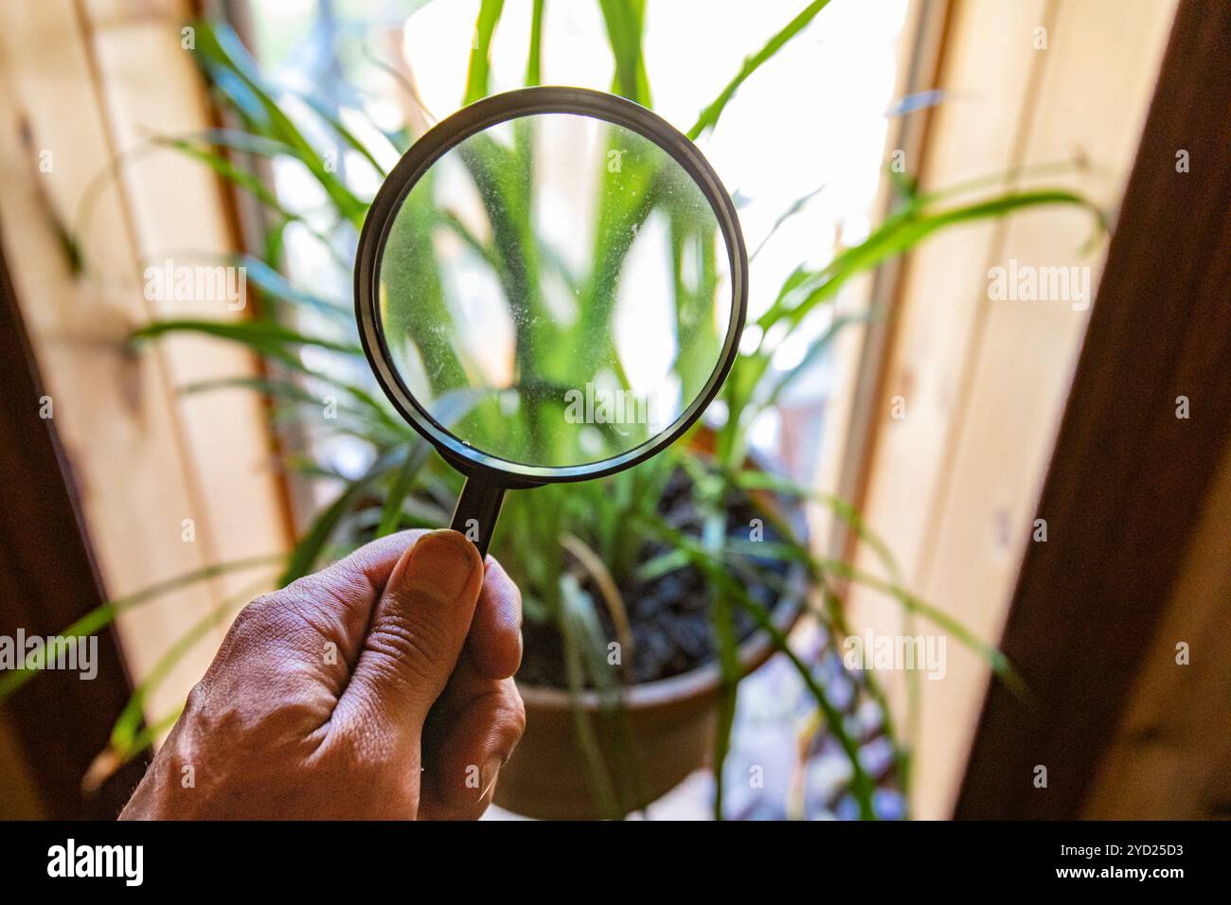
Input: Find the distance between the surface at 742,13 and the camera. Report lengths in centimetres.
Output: approx. 41.5 cm
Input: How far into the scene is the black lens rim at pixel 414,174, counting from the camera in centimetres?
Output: approx. 24.3 cm
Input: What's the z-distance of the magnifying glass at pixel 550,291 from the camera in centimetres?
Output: approx. 28.1 cm
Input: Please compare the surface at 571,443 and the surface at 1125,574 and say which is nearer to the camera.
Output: the surface at 571,443
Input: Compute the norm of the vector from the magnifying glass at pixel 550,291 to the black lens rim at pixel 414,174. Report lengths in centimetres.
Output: approx. 5.0 cm
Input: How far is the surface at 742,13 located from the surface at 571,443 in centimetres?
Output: approx. 22.0 cm
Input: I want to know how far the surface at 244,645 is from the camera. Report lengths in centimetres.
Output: approx. 26.8 cm
